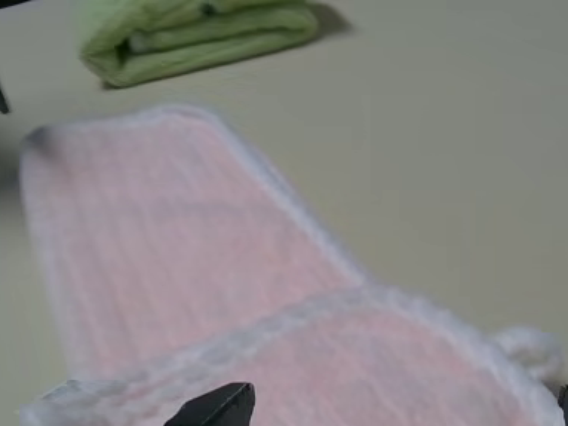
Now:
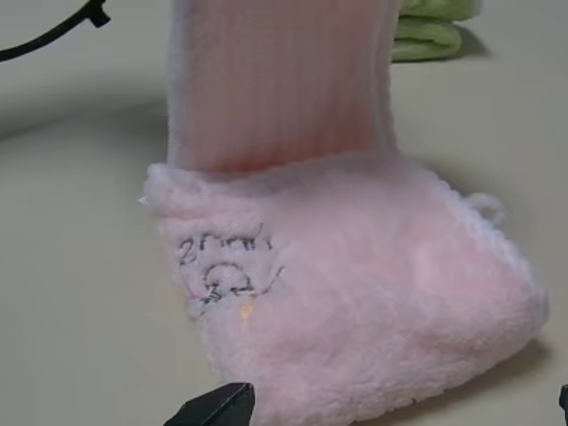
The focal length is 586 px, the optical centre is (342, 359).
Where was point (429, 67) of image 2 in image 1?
[289, 55]
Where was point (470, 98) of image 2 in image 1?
[335, 83]
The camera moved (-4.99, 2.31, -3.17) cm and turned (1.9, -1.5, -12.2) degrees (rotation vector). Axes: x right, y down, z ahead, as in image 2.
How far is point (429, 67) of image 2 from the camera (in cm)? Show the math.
In image 1: (289, 55)
Lens distortion: small
Corrected for the turn = (289, 55) rotated by (-1.9, 1.5, 12.2) degrees = (367, 77)
Disparity in x = 367 − 429 = -62 px
Pixels from centre = 367 − 342 = 25 px
Depth = (focal length × move right − pixels from centre × move ahead) ÷ disparity = (586 × (-4.99) − 25 × (-3.17)) ÷ (-62) = (-2924.14 − (-79.25)) ÷ (-62) = -2844.89 ÷ (-62) = 45.9 cm
